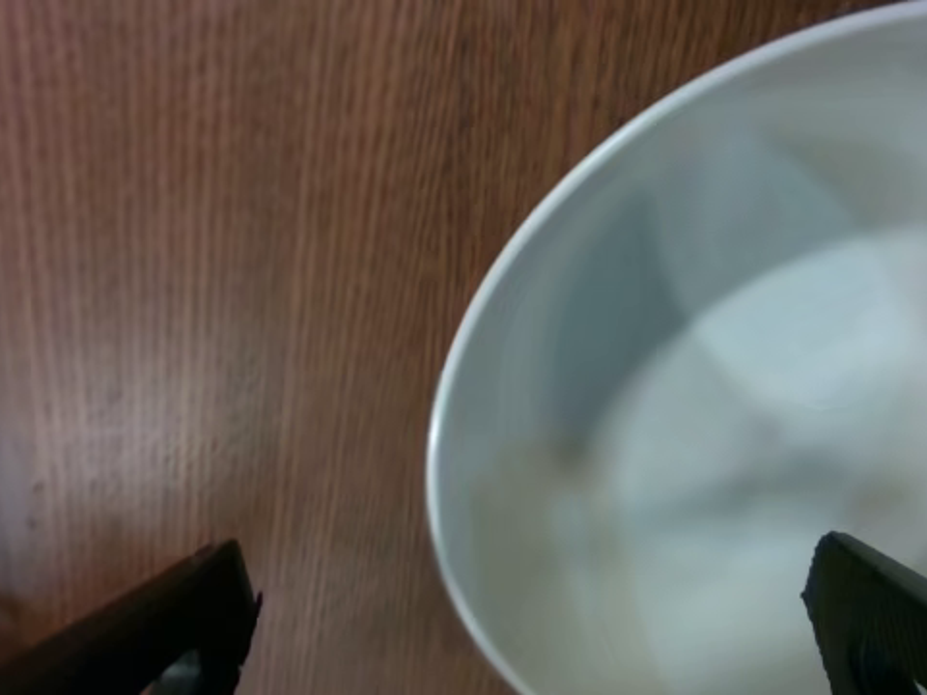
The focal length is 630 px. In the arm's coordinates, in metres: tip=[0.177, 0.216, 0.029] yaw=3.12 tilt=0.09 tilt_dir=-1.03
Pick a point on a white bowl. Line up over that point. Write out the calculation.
White bowl: at (802, 340)
Where the gripper would land: (541, 451)
Offset right in the picture ≈ 0.051 m
Offset up in the picture ≈ 0.023 m
Picture right, in the arm's axes = (cos(yaw), sin(yaw)) = (cos(3.12), sin(3.12)) = (-1.000, 0.022)
Picture up, in the arm's axes = (-sin(yaw), cos(yaw)) = (-0.022, -1.000)
Move = offset right · picture right + offset up · picture up = 0.051 · (-1.000, 0.022) + 0.023 · (-0.022, -1.000) = (-0.052, -0.022) m
Target = tip + move = (0.177, 0.216) + (-0.052, -0.022) = (0.125, 0.194) m
Length of the move = √((-0.052)² + (-0.022)²) = 0.056 m
Lined up before moving (within 0.02 m)? 0.056 ≥ 0.02, so no
